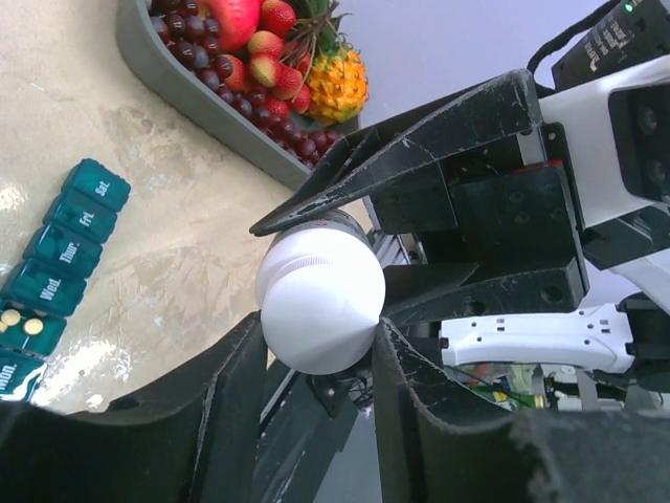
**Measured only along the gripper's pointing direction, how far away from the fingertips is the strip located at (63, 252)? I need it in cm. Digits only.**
10.5

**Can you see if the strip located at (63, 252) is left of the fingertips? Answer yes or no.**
Yes.

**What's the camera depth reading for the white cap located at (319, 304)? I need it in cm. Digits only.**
12.9

